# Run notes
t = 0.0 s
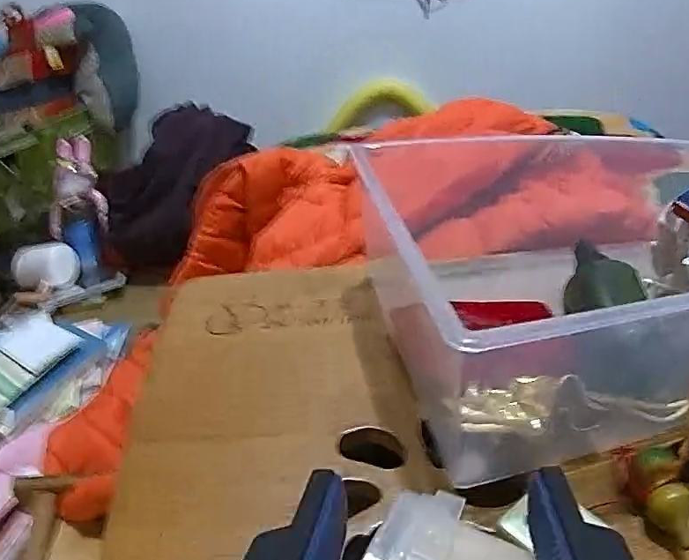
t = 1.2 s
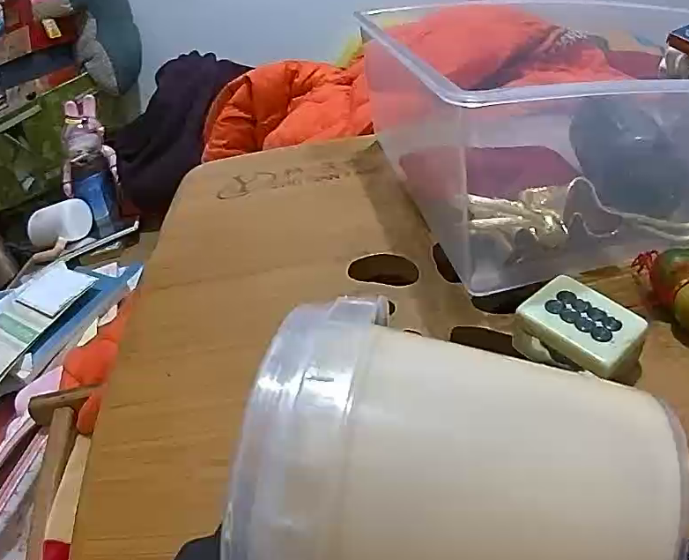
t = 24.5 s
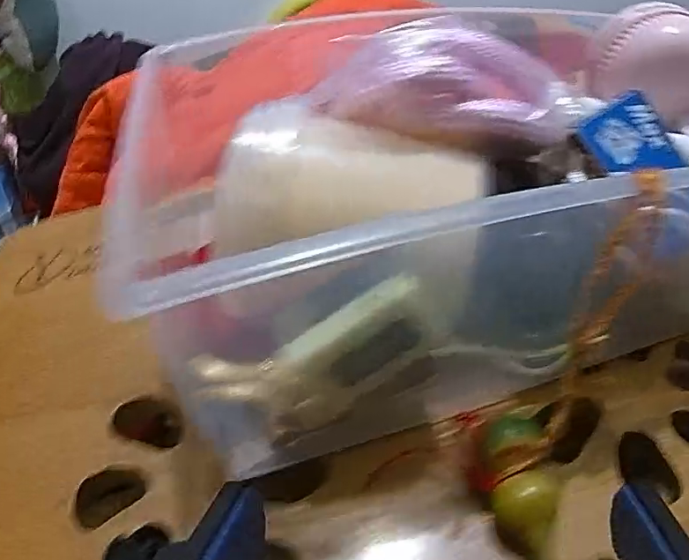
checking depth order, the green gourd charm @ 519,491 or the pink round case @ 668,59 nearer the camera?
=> That would be the green gourd charm.
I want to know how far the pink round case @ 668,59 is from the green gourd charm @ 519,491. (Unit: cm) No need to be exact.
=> Best guess: 15 cm.
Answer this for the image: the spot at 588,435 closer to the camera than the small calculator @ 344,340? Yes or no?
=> no
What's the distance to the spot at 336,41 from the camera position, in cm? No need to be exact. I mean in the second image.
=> It's about 171 cm away.
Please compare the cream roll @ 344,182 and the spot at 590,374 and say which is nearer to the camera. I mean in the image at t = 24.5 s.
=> The cream roll @ 344,182 is nearer the lens.
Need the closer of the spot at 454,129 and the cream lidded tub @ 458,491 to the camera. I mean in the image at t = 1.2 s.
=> The cream lidded tub @ 458,491, I think.
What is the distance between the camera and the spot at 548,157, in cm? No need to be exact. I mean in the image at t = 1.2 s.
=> I'd estimate 15 cm.
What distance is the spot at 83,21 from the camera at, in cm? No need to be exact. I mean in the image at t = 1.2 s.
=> About 154 cm from the camera.
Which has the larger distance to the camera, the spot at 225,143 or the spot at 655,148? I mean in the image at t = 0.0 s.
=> I think the spot at 225,143.
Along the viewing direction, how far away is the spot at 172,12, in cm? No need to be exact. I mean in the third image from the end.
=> 163 cm or so.
